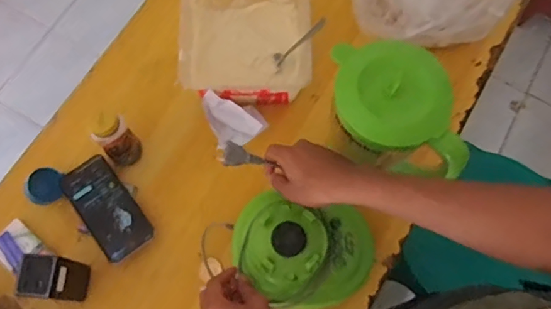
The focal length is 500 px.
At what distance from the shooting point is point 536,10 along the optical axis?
5.116 ft

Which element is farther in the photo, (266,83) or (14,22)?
(14,22)

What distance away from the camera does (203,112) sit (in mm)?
808

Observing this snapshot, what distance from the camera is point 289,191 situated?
60.3 cm

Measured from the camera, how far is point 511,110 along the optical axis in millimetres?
1627

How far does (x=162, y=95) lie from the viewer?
2.665ft

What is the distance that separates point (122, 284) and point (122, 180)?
6.16 inches

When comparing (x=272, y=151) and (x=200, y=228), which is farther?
(x=200, y=228)

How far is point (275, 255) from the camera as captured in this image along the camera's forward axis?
25.02 inches

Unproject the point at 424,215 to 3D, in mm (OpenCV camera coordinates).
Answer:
(149, 61, 504)

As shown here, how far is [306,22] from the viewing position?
83.4cm

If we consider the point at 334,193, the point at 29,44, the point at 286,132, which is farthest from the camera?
the point at 29,44

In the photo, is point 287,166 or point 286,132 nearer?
point 287,166

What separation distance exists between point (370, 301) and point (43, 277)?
447 mm

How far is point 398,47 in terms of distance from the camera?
0.572 m

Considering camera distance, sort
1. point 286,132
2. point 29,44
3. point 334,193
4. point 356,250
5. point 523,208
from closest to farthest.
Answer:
point 523,208 → point 334,193 → point 356,250 → point 286,132 → point 29,44

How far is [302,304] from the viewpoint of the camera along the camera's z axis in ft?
2.146

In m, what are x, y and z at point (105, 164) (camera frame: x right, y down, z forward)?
(-0.259, 0.015, 0.761)

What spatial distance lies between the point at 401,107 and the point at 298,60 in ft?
0.868

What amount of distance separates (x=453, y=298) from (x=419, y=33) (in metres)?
0.401

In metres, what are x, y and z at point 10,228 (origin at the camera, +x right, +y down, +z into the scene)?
(-0.395, 0.111, 0.741)

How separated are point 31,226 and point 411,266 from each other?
2.394 ft

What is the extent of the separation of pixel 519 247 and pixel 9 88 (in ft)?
5.056
